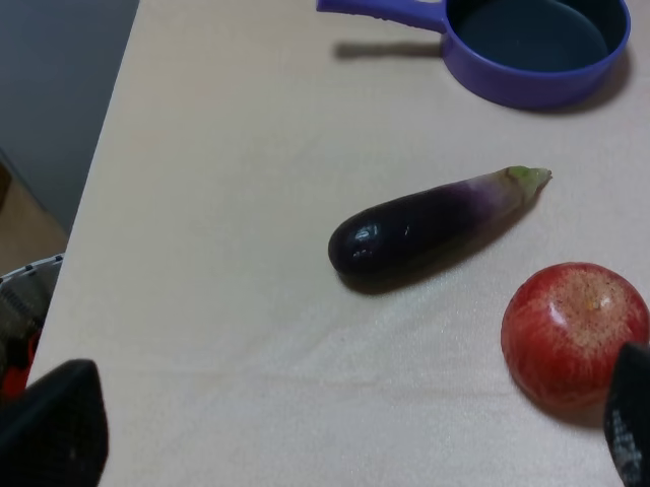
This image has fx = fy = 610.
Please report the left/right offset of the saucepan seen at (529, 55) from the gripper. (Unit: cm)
Roughly 15.6 cm to the right.
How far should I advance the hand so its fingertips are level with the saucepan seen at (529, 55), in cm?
Approx. 40.4 cm.
